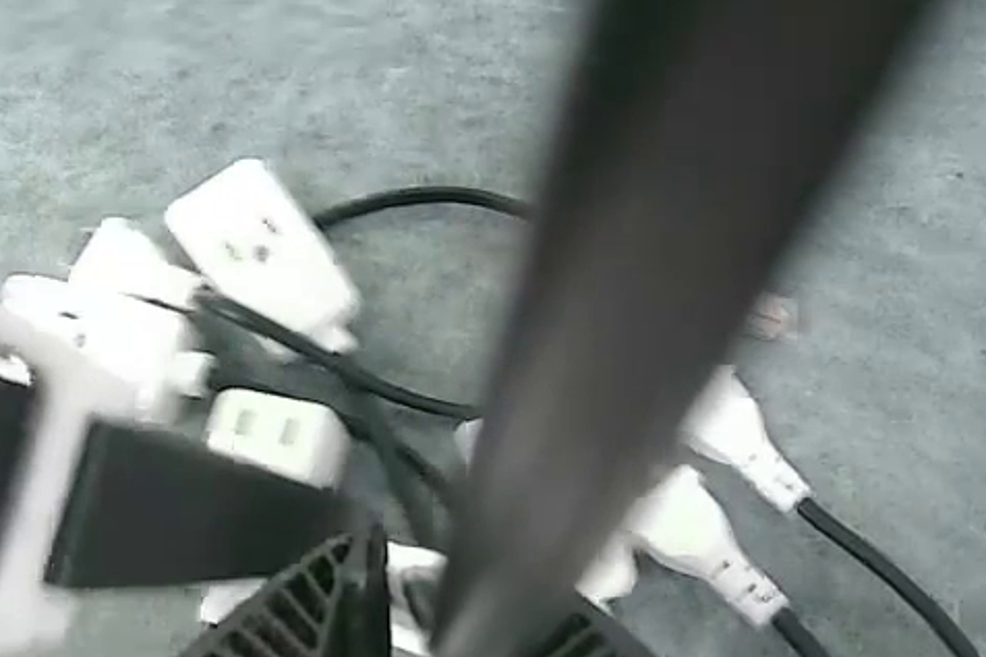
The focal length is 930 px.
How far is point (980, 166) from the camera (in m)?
0.27
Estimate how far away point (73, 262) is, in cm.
27.3
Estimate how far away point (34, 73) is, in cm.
29.9
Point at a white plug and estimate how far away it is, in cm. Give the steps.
Location: (243, 231)
Opposite edges: (205, 182), (337, 347)
Size in the image = √((337 − 205)² + (347 − 182)²) = 211 px
Physical size ≈ 5.5 cm
Distance from the camera = focal length × physical size ÷ size in the image = 930 × 5.5 ÷ 211 = 24.2 cm
